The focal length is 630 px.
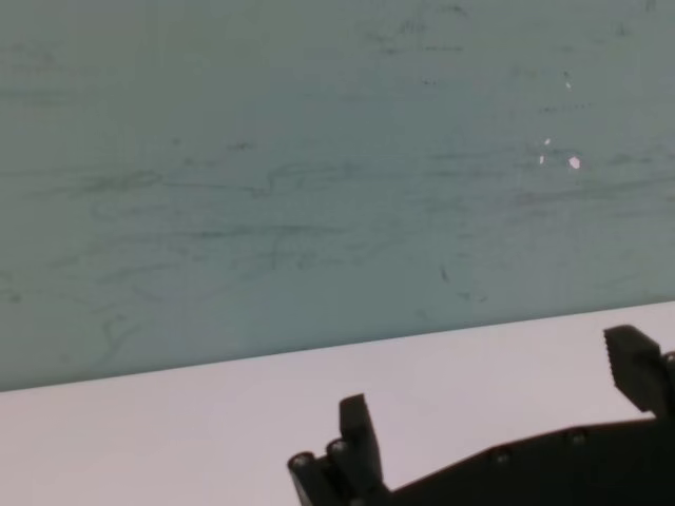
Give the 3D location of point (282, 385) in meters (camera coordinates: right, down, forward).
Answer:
(-0.044, 0.085, 0.444)

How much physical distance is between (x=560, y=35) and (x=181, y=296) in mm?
337

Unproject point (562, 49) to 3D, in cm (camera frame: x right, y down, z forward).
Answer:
(15.8, -15.6, 46.4)

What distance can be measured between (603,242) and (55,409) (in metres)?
0.429

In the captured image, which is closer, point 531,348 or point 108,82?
point 108,82

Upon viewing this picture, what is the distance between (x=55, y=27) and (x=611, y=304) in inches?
18.20

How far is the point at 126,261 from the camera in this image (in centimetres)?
46.6

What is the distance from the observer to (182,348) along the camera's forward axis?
49.1cm

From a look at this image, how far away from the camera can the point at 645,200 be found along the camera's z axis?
0.505 m

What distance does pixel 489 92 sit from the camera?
46.6cm

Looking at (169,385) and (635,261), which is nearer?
(169,385)

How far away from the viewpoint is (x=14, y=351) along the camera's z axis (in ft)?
1.556

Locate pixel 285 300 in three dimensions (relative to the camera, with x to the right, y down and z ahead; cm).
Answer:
(-4.7, 2.8, 49.0)

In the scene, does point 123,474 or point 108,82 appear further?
point 108,82

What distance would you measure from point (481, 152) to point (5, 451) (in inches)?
14.92

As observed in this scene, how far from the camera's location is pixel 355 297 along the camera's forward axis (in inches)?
19.55

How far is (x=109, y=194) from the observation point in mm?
451

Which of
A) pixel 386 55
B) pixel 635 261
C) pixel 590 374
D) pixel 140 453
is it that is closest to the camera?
pixel 140 453

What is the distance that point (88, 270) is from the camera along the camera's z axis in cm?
46.4

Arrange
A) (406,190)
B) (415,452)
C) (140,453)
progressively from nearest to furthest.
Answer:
(415,452)
(140,453)
(406,190)

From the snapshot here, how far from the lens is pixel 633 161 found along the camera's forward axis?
495 millimetres

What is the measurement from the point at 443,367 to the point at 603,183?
0.195m

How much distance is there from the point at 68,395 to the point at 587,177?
421mm
